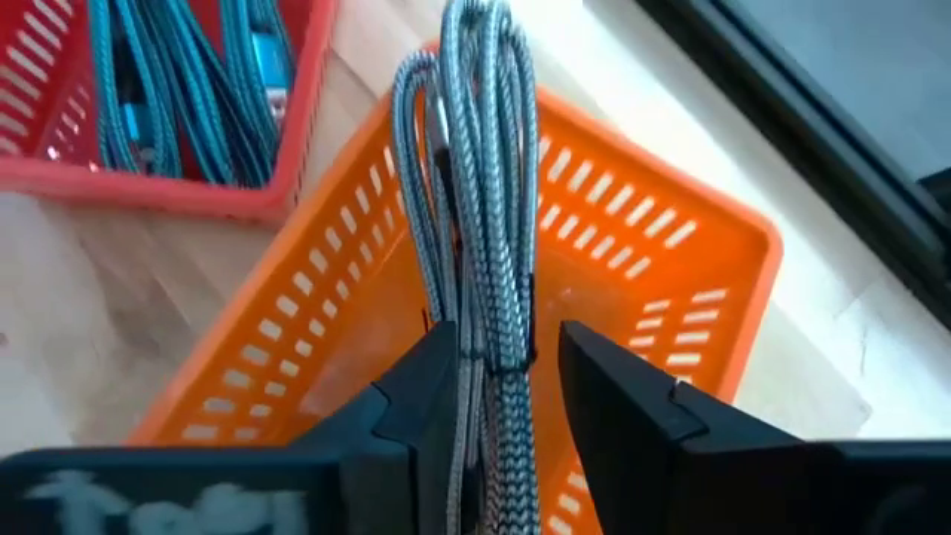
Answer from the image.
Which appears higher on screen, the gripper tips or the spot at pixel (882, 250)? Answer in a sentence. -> In the image, the spot at pixel (882, 250) appears higher than the gripper tips.
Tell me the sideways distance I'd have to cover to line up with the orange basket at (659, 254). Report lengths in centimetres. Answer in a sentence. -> The TCP must translate sideways to align with the orange basket at (659, 254), by 5 centimetres to the right.
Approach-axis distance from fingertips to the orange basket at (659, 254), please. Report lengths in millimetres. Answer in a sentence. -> The along-axis distance from the fingertips to the orange basket at (659, 254) works out to 51 millimetres.
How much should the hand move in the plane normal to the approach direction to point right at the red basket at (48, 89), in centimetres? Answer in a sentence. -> To center the red basket at (48, 89) on the tool axis, the gripper moves 15 centimetres to the left and 5 centimetres up.
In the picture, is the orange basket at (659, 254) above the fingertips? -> Yes.
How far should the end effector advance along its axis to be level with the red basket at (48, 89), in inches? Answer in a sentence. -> Projected onto the approach axis, the distance from the fingertips to the red basket at (48, 89) comes to 3 inches.
